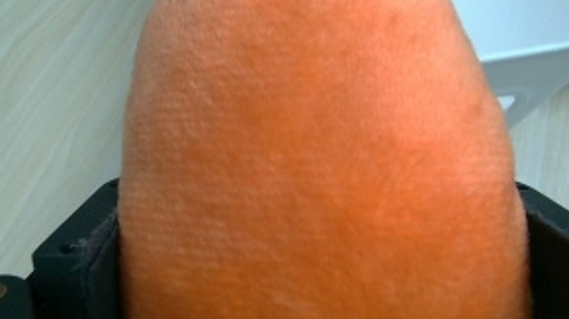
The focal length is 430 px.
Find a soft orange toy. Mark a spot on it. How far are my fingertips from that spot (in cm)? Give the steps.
Where the fingertips would meet: at (310, 198), depth ≈ 11.4 cm
Soft orange toy: at (323, 253), depth ≈ 6.0 cm
Ahead = object depth - fingertip depth = 6.0 - 11.4 = -5.4 cm
Right of the fingertips ≈ -0.3 cm
Down from the fingertips ≈ 0.4 cm
Distance = √(ahead² + right² + down²) = √((-5.4)² + (-0.3)² + 0.4²) = 5.4 cm
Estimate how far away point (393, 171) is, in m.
0.060
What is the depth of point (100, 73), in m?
0.324
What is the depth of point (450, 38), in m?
0.069
